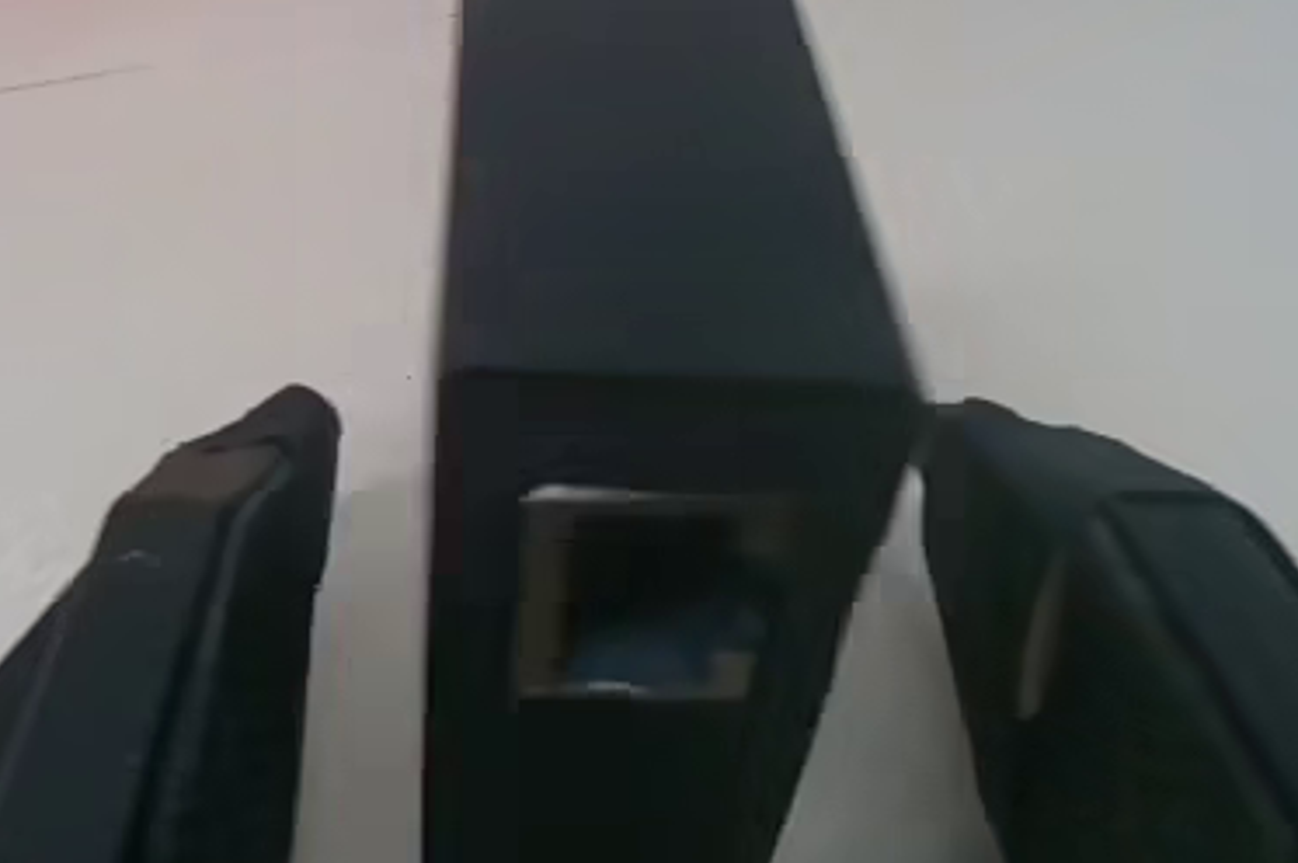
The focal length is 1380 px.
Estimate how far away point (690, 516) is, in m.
0.065
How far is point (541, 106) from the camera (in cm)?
7.7
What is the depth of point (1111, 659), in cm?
7.1
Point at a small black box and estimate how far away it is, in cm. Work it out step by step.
Position in the image: (676, 394)
Endpoints: (435, 446), (901, 466)
Apparent size = √((901 - 435)² + (466 - 446)²) = 466 px
True size ≈ 2.2 cm
Depth = focal length × true size / apparent size = 1380 × 2.2 / 466 = 6.5 cm
